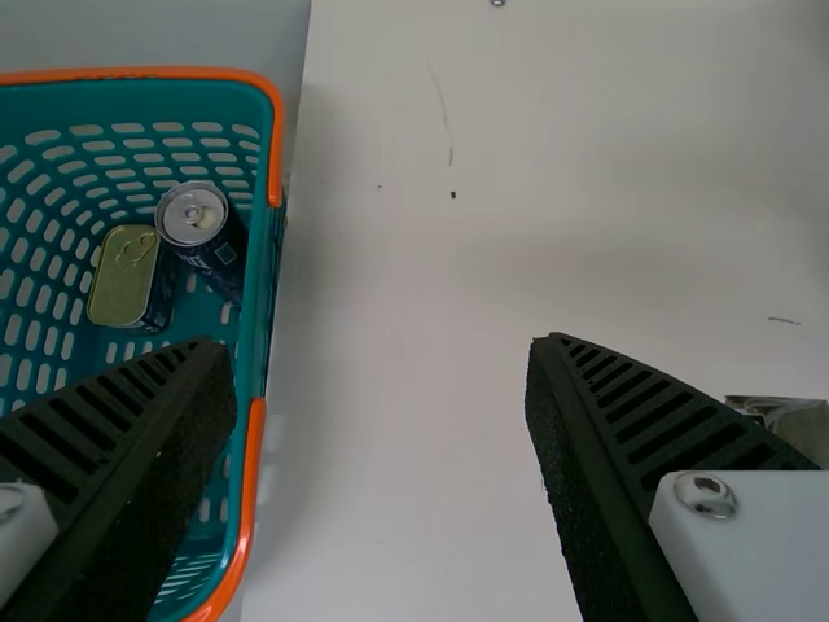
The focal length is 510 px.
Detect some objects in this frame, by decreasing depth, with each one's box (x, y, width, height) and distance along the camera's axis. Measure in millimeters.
rectangular tin can: [87, 224, 90, 110], 463 mm
teal plastic basket: [0, 69, 284, 552], 437 mm
dark blue soda can: [155, 181, 92, 126], 370 mm
shiny metallic object: [674, 472, 64, 48], 65 mm

